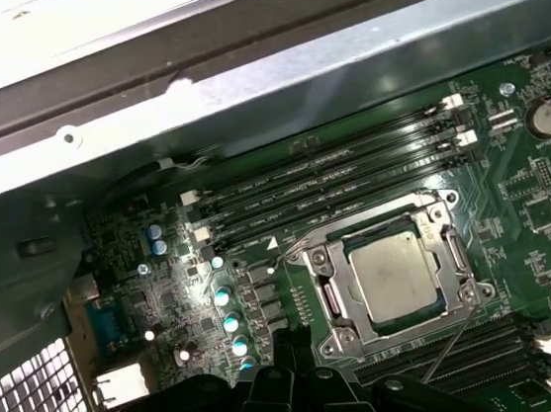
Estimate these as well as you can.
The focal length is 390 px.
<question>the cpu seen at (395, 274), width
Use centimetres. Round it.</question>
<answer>I'd say 4 centimetres.</answer>
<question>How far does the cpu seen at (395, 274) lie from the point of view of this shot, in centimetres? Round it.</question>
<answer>Roughly 21 centimetres from the viewpoint.</answer>
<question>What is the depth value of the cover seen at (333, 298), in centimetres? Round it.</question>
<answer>It's roughly 21 centimetres from the lens.</answer>
